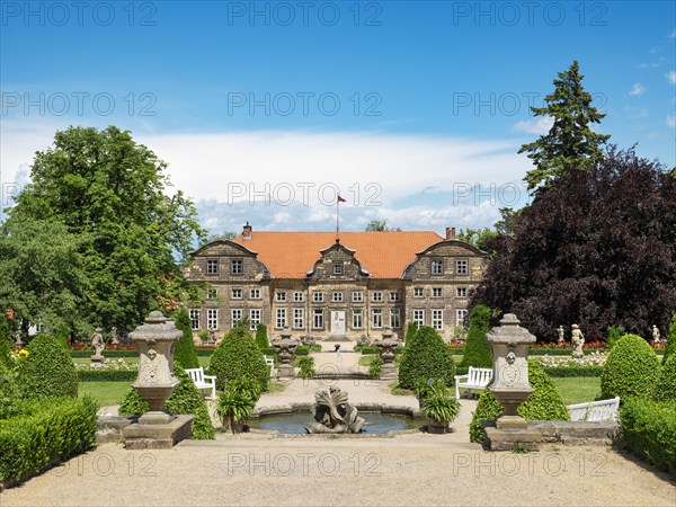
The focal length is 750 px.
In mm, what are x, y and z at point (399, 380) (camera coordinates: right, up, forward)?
(1708, -3526, 20766)

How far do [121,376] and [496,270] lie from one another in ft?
57.5

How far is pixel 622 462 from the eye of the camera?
8742 millimetres

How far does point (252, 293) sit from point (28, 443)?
40758 millimetres

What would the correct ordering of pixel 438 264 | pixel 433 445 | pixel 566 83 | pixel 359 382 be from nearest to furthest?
pixel 433 445
pixel 359 382
pixel 566 83
pixel 438 264

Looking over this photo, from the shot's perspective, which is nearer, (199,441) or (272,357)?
(199,441)

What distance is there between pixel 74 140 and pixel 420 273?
24119mm

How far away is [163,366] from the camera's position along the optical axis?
373 inches

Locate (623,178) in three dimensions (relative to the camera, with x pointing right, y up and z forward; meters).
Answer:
(12.03, 3.16, 31.45)

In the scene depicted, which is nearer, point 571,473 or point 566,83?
point 571,473

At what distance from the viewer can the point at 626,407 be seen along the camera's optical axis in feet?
30.1

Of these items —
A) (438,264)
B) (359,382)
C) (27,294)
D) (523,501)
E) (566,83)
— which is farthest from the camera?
(438,264)

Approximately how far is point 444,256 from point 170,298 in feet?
68.1

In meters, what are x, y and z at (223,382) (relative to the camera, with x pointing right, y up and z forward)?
(-3.03, -3.42, 19.81)

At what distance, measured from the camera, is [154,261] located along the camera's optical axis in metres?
31.6

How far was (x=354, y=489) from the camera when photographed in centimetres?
755

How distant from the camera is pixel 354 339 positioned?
4859 centimetres

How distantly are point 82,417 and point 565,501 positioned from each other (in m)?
5.66

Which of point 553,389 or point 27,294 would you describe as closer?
point 553,389

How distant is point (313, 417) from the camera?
614 inches

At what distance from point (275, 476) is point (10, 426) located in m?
2.79

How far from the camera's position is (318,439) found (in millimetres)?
11914

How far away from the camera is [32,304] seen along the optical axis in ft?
95.8
